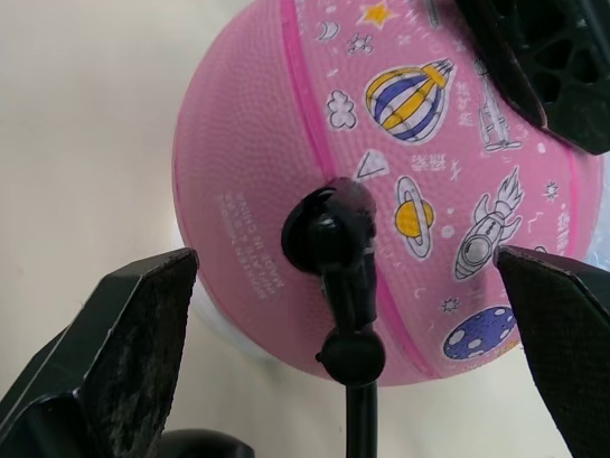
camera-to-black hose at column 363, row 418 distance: 9.8 cm.
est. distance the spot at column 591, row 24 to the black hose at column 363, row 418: 10.0 cm.
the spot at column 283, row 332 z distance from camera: 11.8 cm.
